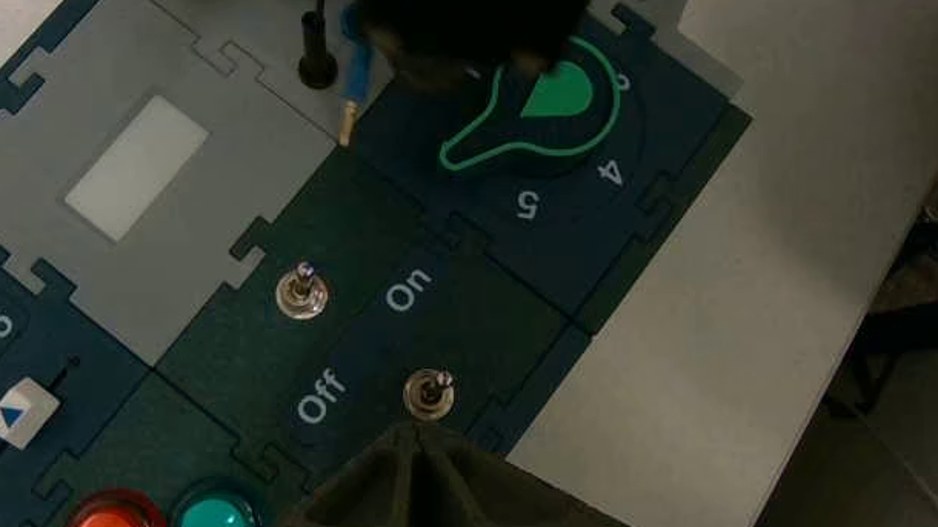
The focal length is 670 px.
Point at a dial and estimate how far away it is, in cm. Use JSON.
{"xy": [555, 97], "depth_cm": 21.3}
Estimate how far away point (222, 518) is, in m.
0.210
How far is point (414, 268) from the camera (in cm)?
22.7
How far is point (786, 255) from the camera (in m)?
0.312
